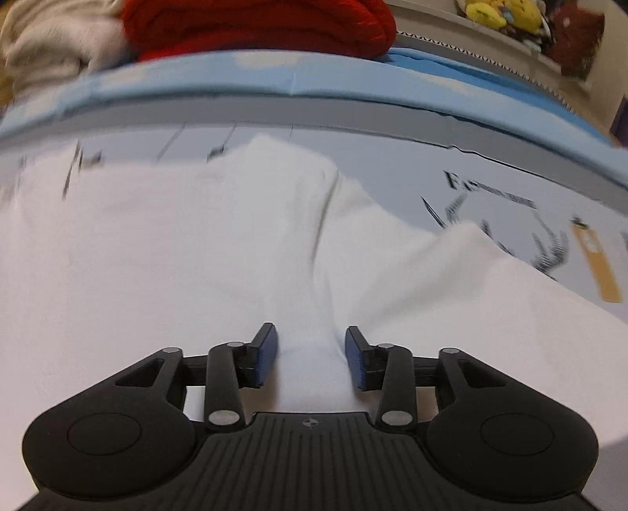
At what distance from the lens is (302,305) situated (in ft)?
0.529

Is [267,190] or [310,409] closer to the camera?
[310,409]

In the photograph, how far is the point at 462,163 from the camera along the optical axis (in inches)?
11.64

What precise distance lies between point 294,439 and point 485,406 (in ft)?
0.145

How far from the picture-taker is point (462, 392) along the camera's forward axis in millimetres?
62

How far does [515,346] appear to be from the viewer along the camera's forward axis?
0.536 ft

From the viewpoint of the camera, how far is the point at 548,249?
0.746ft

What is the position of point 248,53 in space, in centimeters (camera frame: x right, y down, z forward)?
(-11.7, -39.1, 44.2)

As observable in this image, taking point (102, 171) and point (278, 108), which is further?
point (278, 108)

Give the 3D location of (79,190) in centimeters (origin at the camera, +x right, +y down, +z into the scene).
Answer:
(-24.7, -7.7, 23.6)

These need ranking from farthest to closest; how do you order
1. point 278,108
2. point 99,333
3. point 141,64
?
1. point 141,64
2. point 278,108
3. point 99,333

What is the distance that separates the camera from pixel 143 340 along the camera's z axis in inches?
6.25

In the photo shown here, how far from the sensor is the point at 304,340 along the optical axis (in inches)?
6.05

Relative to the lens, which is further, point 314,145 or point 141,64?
point 141,64

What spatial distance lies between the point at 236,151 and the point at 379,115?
0.199 meters

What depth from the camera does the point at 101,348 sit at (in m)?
0.151

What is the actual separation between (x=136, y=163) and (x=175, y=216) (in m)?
0.112

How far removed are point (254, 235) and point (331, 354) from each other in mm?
103

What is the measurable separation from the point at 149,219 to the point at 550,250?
379 millimetres

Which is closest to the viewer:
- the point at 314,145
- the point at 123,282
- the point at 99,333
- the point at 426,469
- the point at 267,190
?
the point at 426,469

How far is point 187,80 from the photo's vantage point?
0.378m

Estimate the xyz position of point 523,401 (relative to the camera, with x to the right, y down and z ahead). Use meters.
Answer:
(0.052, 0.034, 0.052)

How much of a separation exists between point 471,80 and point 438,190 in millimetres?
543
